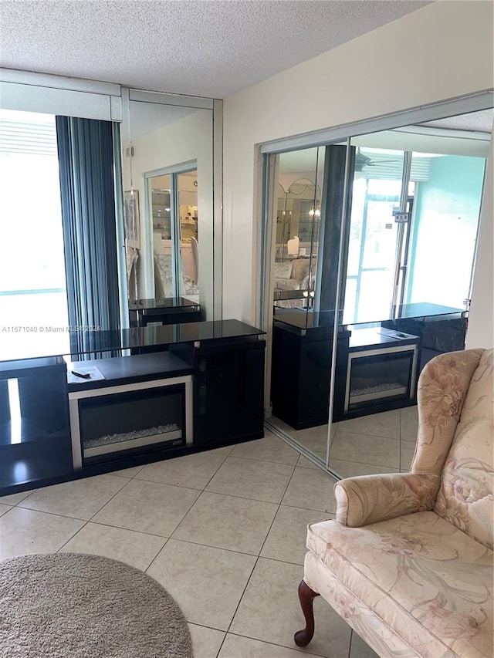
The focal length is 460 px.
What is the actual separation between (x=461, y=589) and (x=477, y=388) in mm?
729

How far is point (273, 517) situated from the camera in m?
2.57

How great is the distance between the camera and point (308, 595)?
1742 millimetres

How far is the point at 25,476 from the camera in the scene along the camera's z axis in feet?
9.23

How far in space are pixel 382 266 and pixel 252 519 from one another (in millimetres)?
1610

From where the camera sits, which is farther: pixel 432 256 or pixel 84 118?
pixel 84 118

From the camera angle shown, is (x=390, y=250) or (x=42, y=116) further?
(x=42, y=116)

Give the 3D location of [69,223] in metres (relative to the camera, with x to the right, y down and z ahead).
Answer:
(-1.34, -0.80, 3.50)

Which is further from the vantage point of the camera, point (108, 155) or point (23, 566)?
point (108, 155)

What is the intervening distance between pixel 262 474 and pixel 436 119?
7.38 feet

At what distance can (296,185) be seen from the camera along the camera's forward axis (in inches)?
134

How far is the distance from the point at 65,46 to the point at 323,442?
290 cm

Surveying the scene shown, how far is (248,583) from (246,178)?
2.72 m

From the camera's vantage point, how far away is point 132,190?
3.53 meters

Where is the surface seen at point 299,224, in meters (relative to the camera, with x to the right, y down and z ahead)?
(0.39, -0.78, 3.45)

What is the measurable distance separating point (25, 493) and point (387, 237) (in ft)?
8.50

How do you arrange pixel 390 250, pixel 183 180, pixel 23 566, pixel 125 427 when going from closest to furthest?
1. pixel 23 566
2. pixel 390 250
3. pixel 125 427
4. pixel 183 180

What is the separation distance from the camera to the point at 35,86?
3133 millimetres

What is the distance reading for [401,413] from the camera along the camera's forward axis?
8.68ft

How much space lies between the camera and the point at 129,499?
107 inches

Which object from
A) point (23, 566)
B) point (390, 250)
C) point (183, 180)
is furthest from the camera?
point (183, 180)

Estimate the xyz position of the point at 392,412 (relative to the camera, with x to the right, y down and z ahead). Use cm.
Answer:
(86, 49, 275)

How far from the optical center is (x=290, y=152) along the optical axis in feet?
11.0
